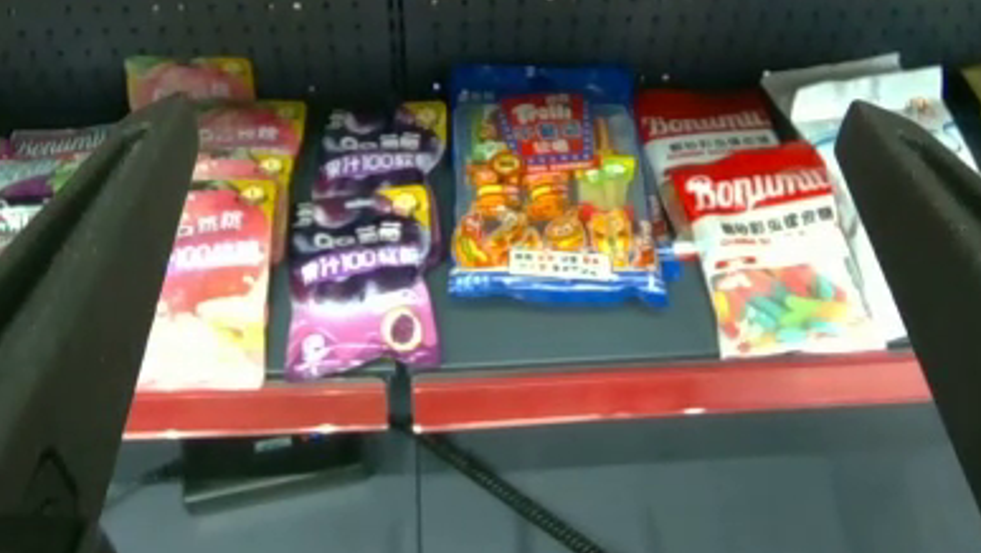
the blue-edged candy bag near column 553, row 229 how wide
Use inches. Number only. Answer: 5.9
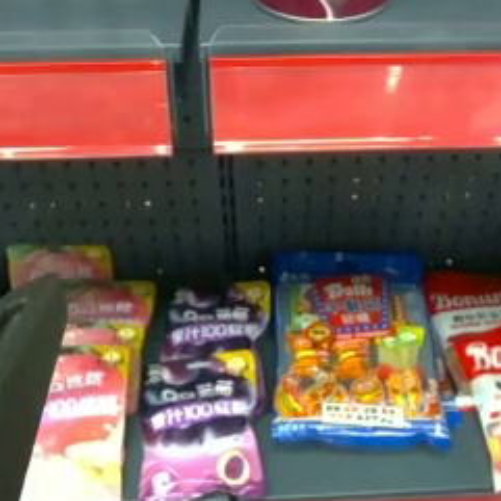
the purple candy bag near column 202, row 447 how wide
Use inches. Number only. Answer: 3.8
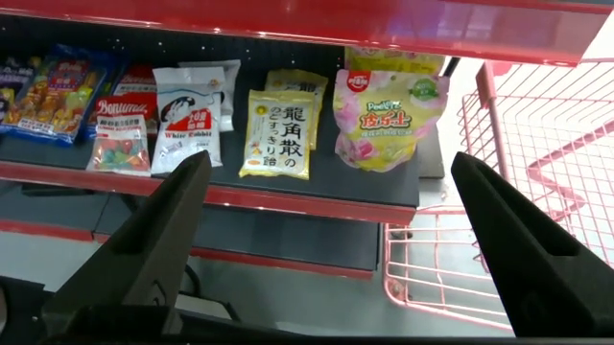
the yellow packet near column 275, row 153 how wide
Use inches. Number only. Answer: 4.7
